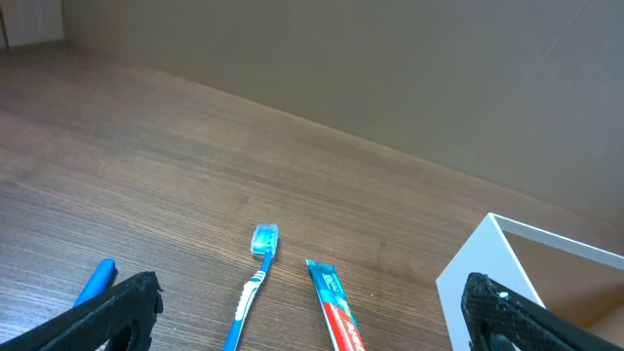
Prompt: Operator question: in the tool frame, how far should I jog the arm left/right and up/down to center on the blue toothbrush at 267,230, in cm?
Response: 4.4 centimetres left; 11.5 centimetres down.

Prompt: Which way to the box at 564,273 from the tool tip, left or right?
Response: Right.

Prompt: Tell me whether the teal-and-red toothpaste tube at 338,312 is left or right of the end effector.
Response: Right.

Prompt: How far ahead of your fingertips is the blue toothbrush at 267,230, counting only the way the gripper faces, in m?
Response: About 0.188 metres.

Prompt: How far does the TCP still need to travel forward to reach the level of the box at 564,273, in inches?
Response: About 6.7 inches.

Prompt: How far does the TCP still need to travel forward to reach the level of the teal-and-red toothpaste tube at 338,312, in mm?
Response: About 112 millimetres.

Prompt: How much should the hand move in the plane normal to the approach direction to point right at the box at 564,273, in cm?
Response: 25.3 centimetres right; 15.4 centimetres down.

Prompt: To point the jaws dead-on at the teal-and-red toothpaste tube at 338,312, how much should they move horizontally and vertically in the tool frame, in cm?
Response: 2.2 centimetres right; 14.2 centimetres down.

